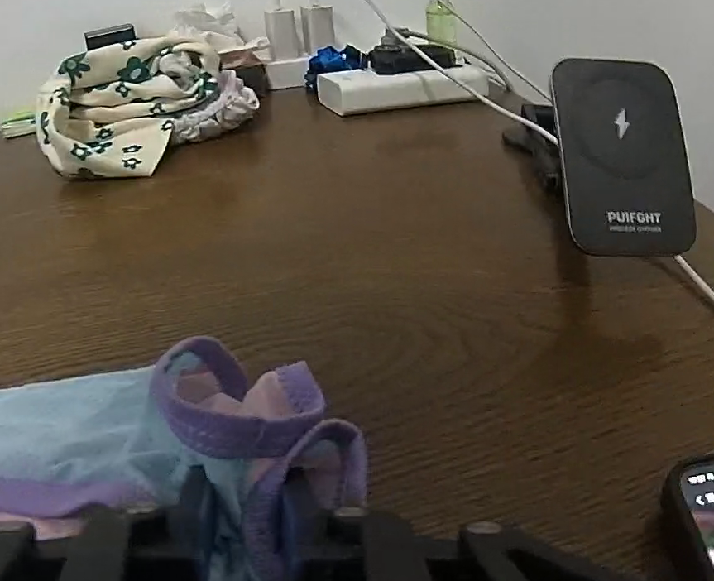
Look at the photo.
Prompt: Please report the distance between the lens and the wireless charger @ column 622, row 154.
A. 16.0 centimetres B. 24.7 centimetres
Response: B.

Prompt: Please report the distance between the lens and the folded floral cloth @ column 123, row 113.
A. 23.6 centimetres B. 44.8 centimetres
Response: B.

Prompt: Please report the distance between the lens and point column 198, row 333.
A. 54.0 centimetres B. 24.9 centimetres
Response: B.

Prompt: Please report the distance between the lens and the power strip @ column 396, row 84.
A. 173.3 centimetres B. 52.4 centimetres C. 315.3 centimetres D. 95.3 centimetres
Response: B.

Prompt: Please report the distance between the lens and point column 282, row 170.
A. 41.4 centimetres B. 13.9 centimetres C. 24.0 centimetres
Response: A.

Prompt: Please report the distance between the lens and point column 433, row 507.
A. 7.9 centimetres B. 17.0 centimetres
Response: B.

